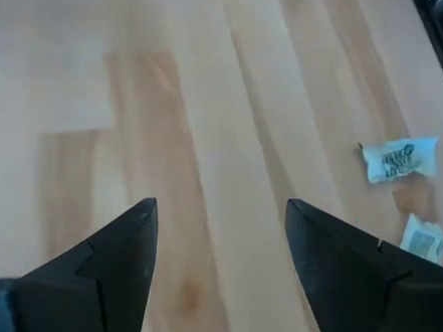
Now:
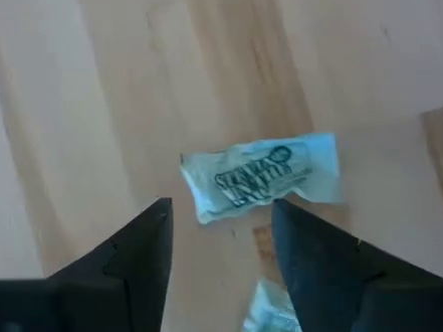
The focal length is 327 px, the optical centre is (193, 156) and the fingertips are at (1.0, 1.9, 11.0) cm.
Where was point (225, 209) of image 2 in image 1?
[384, 176]
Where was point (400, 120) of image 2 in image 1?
out of view
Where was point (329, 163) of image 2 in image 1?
[431, 157]
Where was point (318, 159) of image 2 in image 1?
[425, 155]
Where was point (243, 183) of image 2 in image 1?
[390, 162]
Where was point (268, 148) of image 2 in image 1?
[404, 145]
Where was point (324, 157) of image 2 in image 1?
[429, 153]
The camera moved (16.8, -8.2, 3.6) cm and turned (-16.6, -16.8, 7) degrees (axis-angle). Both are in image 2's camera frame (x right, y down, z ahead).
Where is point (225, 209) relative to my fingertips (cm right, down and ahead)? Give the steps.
Same point in image 1: (384, 176)
Lens distortion: small
Corrected for the turn = (384, 176) rotated by (16.6, 16.8, -7) degrees = (553, 33)
Disparity in x = 553 - 225 = 328 px
Pixels from centre = 553 - 193 = 360 px
Depth = (focal length * move right - pixels from centre * move ahead) / disparity = (327 * 16.8 - 360 * 3.6) / 328 = (5493.6 - 1296) / 328 = 4197.6 / 328 = 12.8 cm
Right of the camera = (x - centre x) * depth / focal length = (225 - 193) * 12.8 / 327 = 1.3 cm
Down from the camera = (y - centre y) * depth / focal length = (209 - 156) * 12.8 / 327 = 2.1 cm
Offset = (right, down, depth) - fingertips = (1.3, 2.1, 12.8) - (1.0, 1.9, 11.0) = (0.3, 0.2, 1.8) cm
Between the fingers? no
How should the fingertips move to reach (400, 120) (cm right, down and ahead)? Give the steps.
Same point in image 1: out of view, so can't triangulate
Estimated depth ~ 12.8 cm
Right of the camera = (x - centre x) * depth / focal length = (400 - 193) * 12.8 / 327 = 8.1 cm
Down from the camera = (y - centre y) * depth / focal length = (120 - 156) * 12.8 / 327 = -1.4 cm
Offset = (right, down, depth) - fingertips = (8.1, -1.4, 12.8) - (1.0, 1.9, 11.0) = (7.1, -3.3, 1.8) cm
Between the fingers? no
